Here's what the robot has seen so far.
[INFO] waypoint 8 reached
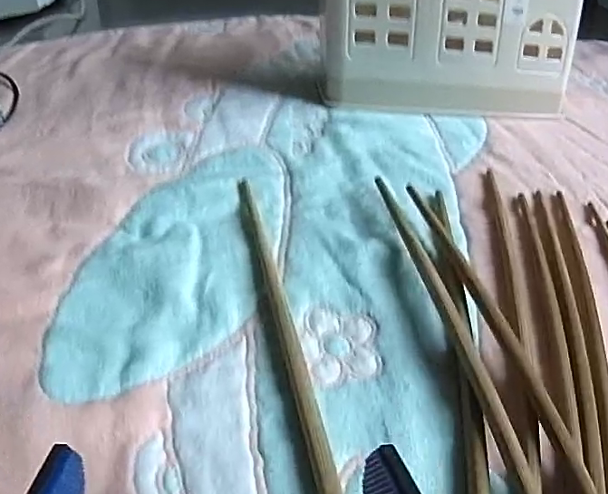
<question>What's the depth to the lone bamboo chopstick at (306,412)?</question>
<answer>187 millimetres</answer>
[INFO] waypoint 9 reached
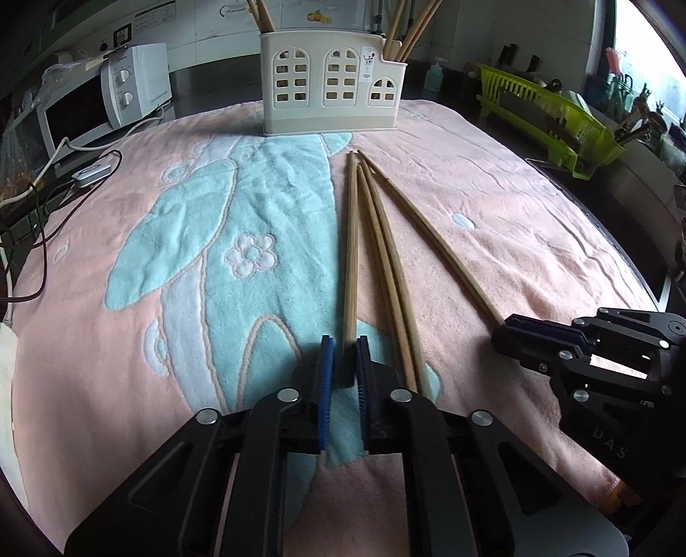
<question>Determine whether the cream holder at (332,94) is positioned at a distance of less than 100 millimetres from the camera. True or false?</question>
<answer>false</answer>
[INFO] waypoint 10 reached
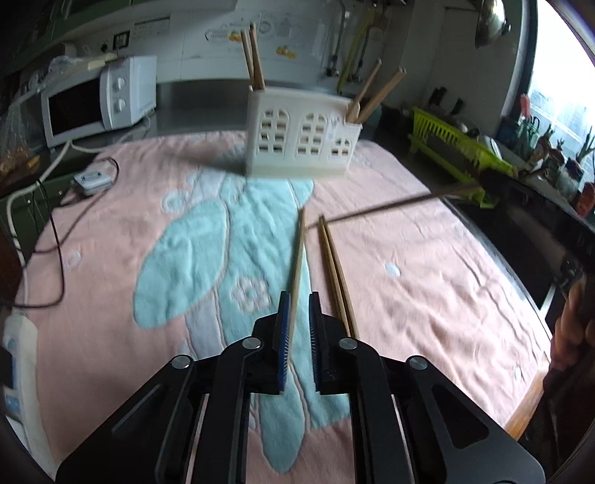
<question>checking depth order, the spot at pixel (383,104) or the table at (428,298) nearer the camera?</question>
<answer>the table at (428,298)</answer>
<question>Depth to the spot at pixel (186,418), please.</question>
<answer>47 millimetres</answer>
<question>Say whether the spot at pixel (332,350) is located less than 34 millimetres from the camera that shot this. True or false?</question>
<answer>false</answer>
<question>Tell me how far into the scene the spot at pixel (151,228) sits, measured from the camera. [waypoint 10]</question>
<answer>242 millimetres</answer>
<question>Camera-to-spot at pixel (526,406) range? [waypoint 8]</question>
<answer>192 millimetres</answer>
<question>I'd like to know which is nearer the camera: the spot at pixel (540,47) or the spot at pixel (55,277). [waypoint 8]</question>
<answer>the spot at pixel (55,277)</answer>
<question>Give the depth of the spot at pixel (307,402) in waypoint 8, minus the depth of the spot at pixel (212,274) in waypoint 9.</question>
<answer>35 millimetres</answer>
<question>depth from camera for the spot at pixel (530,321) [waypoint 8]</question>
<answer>233 millimetres</answer>
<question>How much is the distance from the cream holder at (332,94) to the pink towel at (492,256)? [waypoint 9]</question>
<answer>271 millimetres</answer>
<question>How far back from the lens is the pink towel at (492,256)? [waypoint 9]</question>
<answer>184 millimetres</answer>
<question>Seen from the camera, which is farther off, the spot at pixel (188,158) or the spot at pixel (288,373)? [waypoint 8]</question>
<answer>the spot at pixel (188,158)</answer>
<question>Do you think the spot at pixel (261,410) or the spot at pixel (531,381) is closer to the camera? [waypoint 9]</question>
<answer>the spot at pixel (261,410)</answer>
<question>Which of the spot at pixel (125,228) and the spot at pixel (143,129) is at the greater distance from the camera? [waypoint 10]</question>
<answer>the spot at pixel (143,129)</answer>
